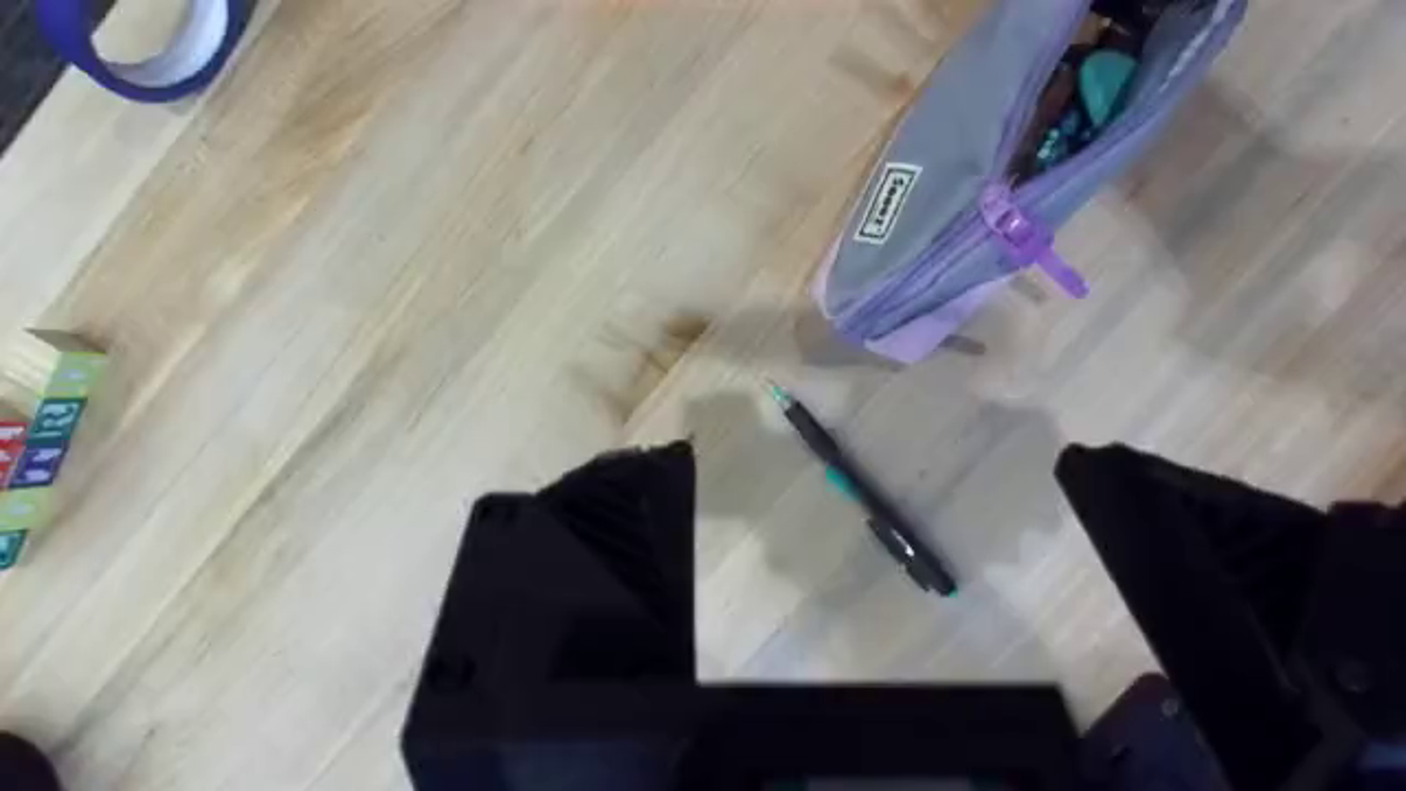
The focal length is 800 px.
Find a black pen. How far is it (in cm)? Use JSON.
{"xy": [864, 484], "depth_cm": 42.8}
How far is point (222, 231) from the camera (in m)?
0.479
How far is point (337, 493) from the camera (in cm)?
47.1
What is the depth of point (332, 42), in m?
0.468
